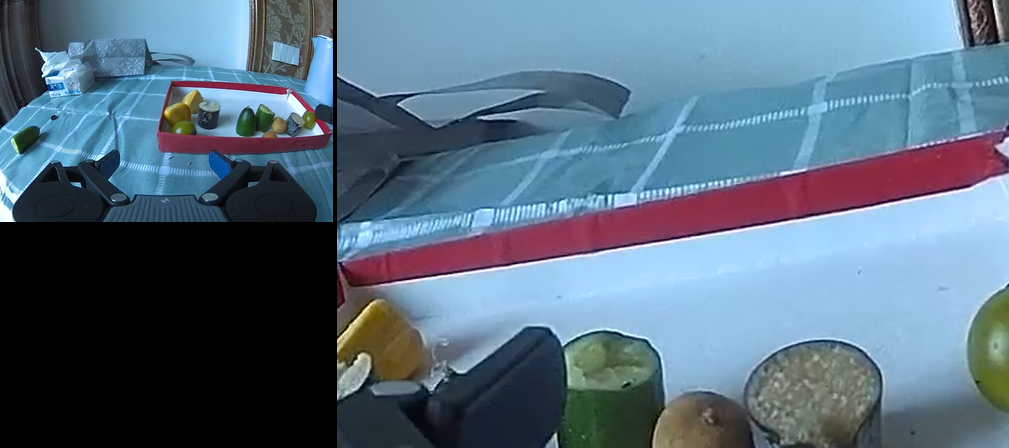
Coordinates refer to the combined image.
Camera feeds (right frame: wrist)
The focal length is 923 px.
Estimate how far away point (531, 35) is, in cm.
80.5
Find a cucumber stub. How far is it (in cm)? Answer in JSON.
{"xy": [612, 407], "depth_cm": 24.5}
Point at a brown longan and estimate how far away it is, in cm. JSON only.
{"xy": [698, 442], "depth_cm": 23.2}
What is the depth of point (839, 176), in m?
0.361
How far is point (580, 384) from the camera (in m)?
0.246
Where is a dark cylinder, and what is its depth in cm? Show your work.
Position in the image: (812, 420)
Endpoints: (753, 435), (880, 409)
Size in pixels = √((880 − 753)² + (435 − 409)²) = 130 px
Real size ≈ 3.2 cm
Depth = focal length × real size ÷ size in pixels = 923 × 3.2 ÷ 130 = 22.7 cm
